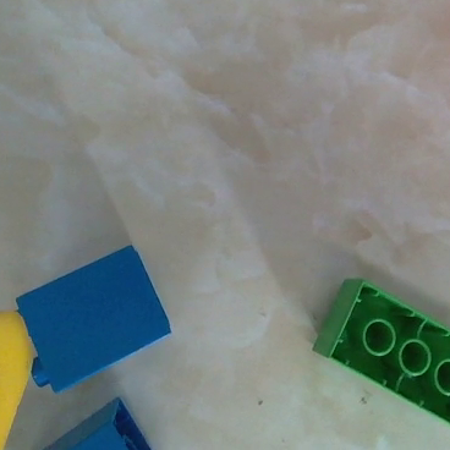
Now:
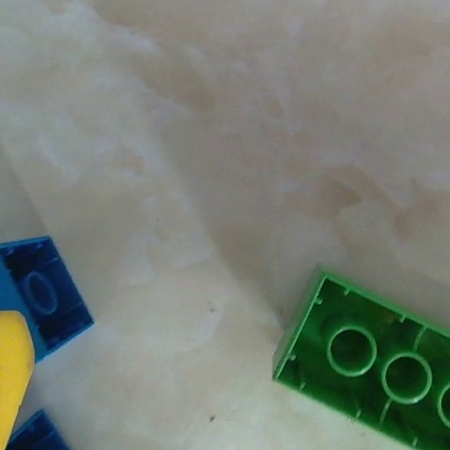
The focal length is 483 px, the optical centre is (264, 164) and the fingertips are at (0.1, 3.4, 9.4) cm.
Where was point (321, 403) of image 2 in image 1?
[360, 376]
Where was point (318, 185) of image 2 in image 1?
[342, 223]
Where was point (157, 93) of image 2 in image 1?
[228, 145]
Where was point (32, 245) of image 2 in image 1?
[128, 256]
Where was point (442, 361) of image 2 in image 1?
[435, 345]
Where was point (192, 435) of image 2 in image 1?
[244, 418]
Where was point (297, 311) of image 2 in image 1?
[332, 313]
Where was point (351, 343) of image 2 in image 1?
[378, 331]
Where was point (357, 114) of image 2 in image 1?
[369, 174]
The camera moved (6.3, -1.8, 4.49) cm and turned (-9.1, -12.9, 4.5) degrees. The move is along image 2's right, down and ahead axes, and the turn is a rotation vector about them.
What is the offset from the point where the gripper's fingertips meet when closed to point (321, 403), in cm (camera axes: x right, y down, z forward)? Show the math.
Same point in image 1: (360, 376)
Lens distortion: small
Without the rotation = (360, 376) rotated by (9.1, 12.9, -4.5) degrees = (486, 289)
Shift in x = 486 - 321 = 165 px
Pixels from centre = 486 - 264 = 222 px
Depth = (focal length * move right - pixels from centre * move ahead) / shift = (483 * 6.3 - 222 * 4.49) / 165 = (3042.9 - 996.78) / 165 = 2046.12 / 165 = 12.4 cm
Right of the camera = (x - centre x) * depth / focal length = (321 - 264) * 12.4 / 483 = 1.5 cm
Down from the camera = (y - centre y) * depth / focal length = (403 - 164) * 12.4 / 483 = 6.1 cm
From the fingertips = (right, down, depth) - fingertips = (1.5, 6.1, 12.4) - (0.1, 3.4, 9.4) = (1.4, 2.7, 3.0) cm
Between the fingers? no
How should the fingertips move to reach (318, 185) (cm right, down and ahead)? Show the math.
Same point in image 1: (342, 223)
Lens distortion: small
Without the rotation = (342, 223) rotated by (9.1, 12.9, -4.5) degrees = (461, 136)
Shift in x = 461 - 318 = 143 px
Pixels from centre = 461 - 264 = 197 px
Depth = (focal length * move right - pixels from centre * move ahead) / shift = (483 * 6.3 - 197 * 4.49) / 143 = (3042.9 - 884.53) / 143 = 2158.37 / 143 = 15.1 cm
Right of the camera = (x - centre x) * depth / focal length = (318 - 264) * 15.1 / 483 = 1.7 cm
Down from the camera = (y - centre y) * depth / focal length = (185 - 164) * 15.1 / 483 = 0.7 cm
From the fingertips = (right, down, depth) - fingertips = (1.7, 0.7, 15.1) - (0.1, 3.4, 9.4) = (1.6, -2.7, 5.7) cm
Between the fingers? no
